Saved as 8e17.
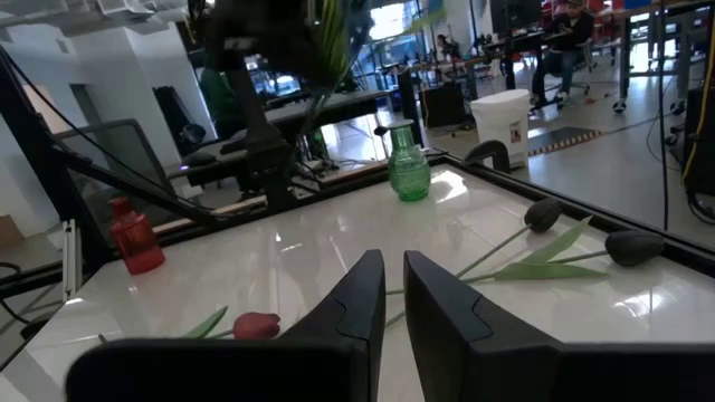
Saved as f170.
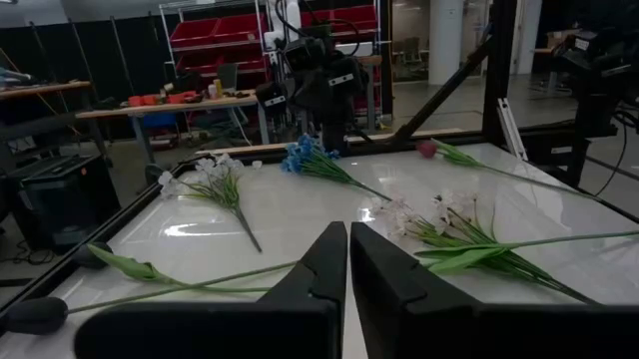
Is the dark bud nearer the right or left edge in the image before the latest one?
right
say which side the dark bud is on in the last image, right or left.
left
